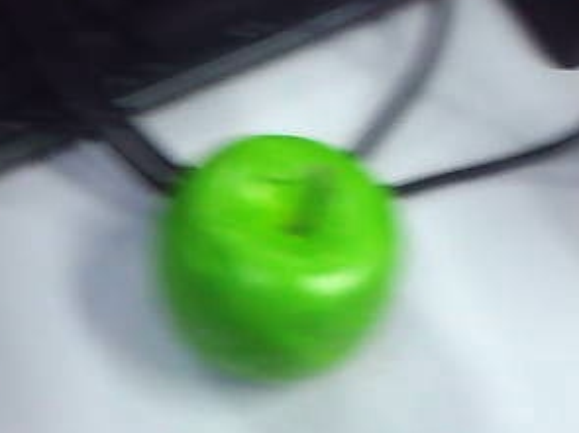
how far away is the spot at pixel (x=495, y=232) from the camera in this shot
15.2in

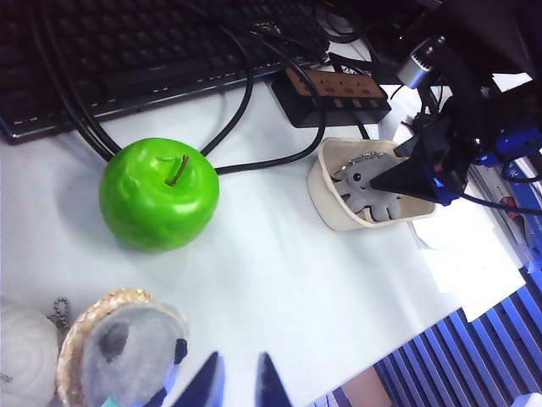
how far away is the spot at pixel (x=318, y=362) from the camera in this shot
13.1in

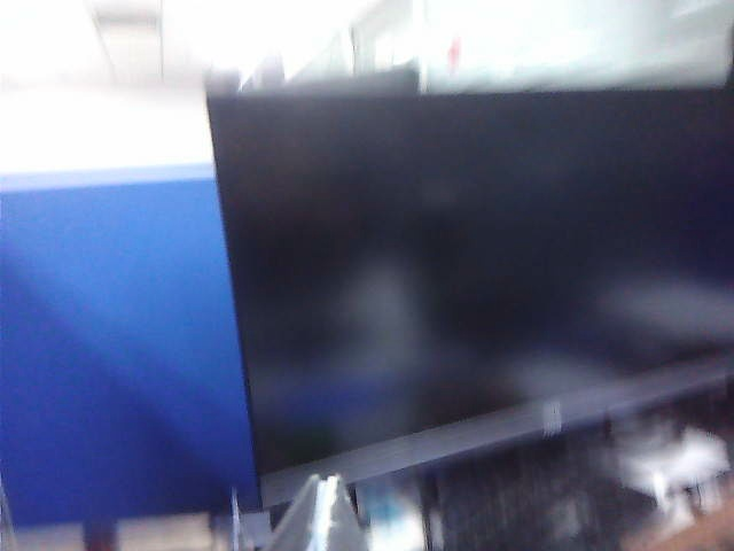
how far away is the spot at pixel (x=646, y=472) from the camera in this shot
26.2in

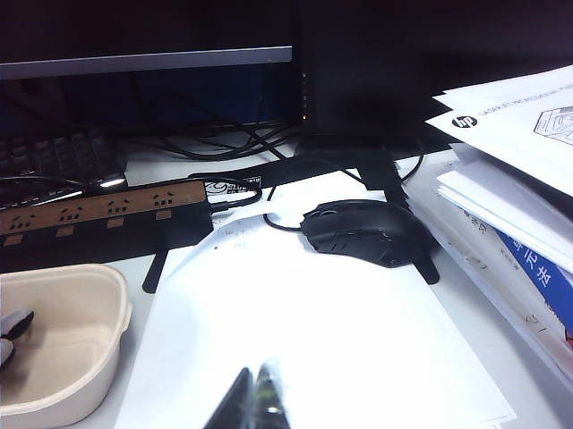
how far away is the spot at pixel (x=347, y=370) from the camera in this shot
10.7in

